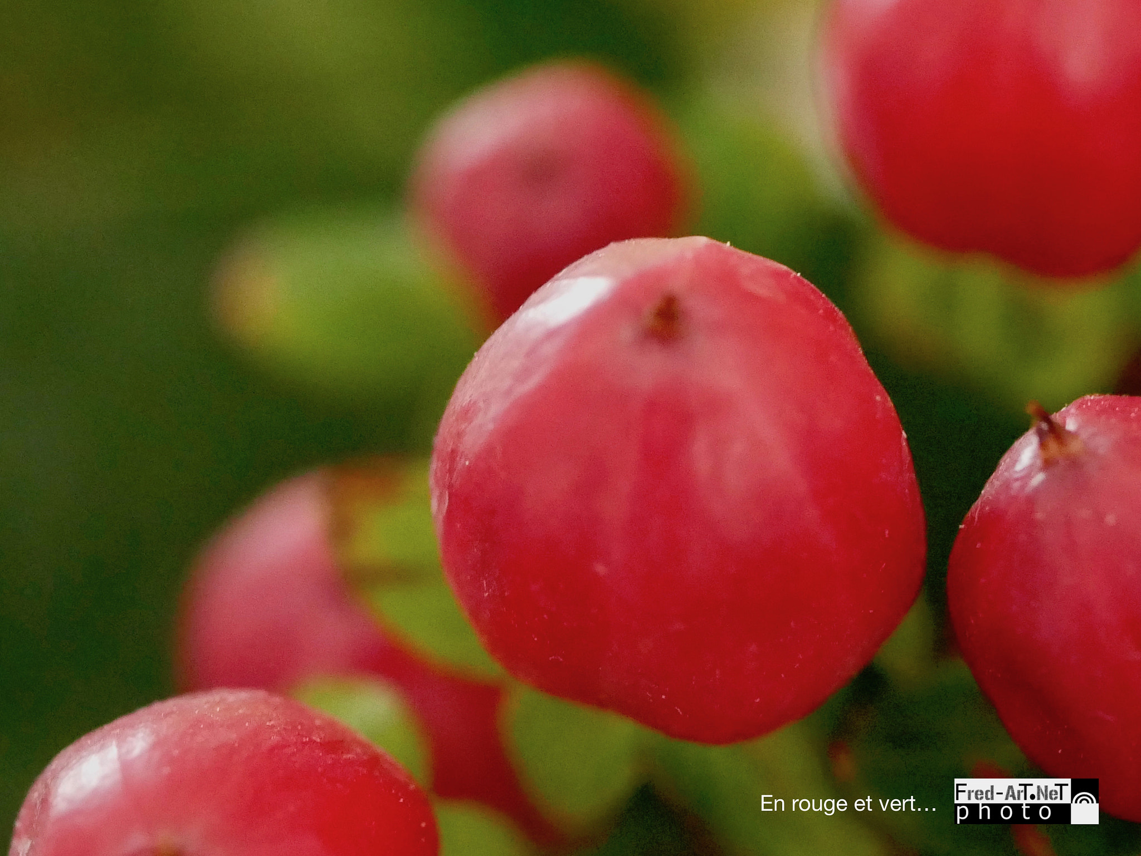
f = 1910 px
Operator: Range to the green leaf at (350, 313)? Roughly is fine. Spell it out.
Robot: Two inches.
